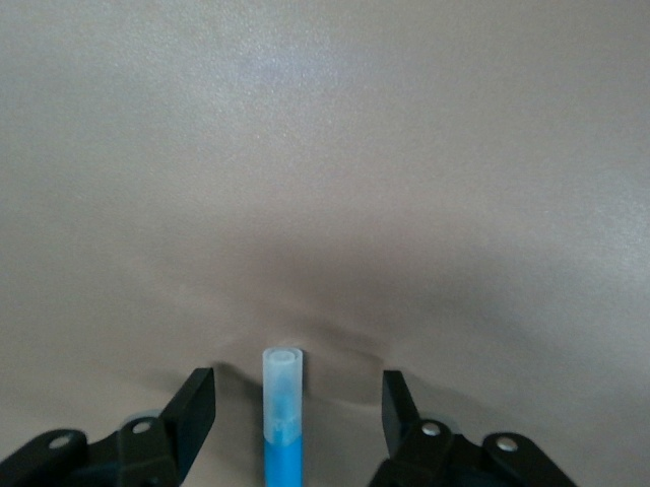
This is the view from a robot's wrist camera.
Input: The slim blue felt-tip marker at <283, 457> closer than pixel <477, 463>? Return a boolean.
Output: false
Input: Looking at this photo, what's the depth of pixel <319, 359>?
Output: approximately 0.155 metres
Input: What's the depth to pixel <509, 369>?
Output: approximately 0.153 metres
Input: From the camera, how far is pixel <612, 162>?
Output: approximately 0.139 metres
